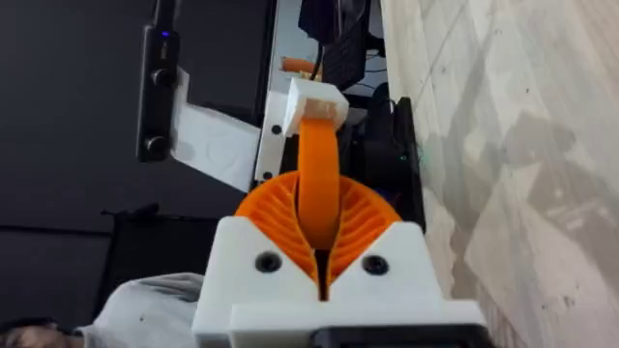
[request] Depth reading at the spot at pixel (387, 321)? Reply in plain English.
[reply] The depth at the spot at pixel (387, 321) is 0.11 metres.
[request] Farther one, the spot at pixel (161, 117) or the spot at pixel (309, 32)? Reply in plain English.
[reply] Seen from the camera, of the spot at pixel (161, 117) and the spot at pixel (309, 32) the further one is the spot at pixel (309, 32).
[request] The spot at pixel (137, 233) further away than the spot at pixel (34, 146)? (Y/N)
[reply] N
